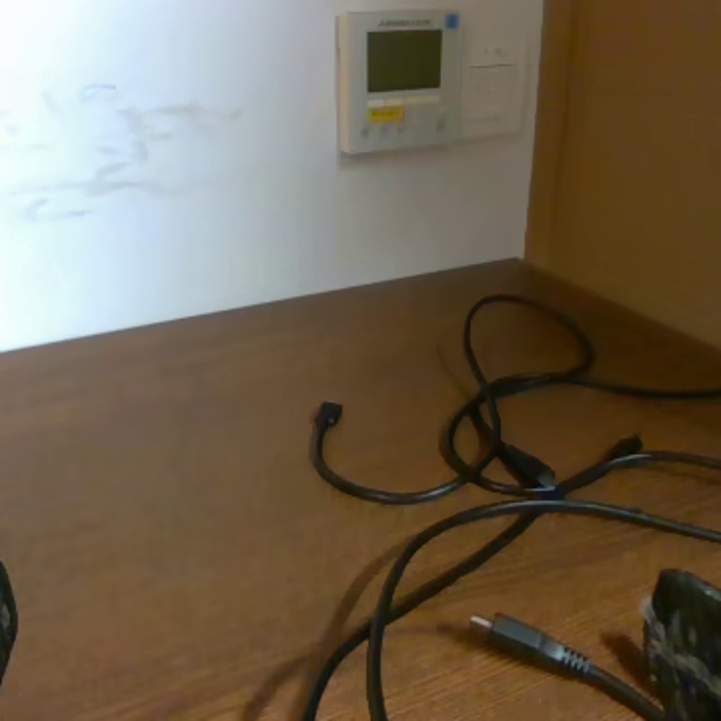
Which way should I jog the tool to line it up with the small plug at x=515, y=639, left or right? Right.
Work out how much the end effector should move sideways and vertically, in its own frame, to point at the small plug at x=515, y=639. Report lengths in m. Right: 0.08 meters, down: 0.17 meters.
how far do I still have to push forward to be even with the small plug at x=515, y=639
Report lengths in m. 0.14 meters.
